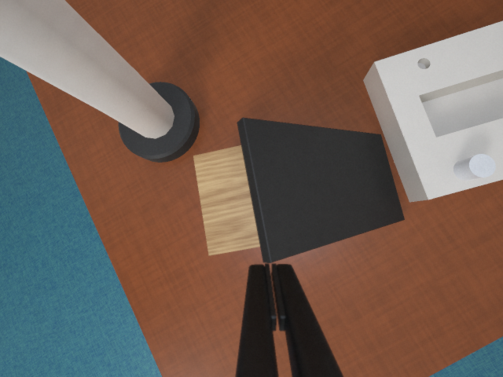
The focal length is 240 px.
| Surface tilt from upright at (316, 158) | 49 degrees |
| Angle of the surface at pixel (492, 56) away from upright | 90 degrees |
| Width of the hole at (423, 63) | 0.011 m |
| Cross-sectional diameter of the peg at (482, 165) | 0.019 m |
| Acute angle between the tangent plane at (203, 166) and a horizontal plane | 0 degrees |
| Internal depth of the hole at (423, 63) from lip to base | 0.007 m |
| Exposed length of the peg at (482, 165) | 0.018 m |
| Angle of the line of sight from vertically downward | 10 degrees |
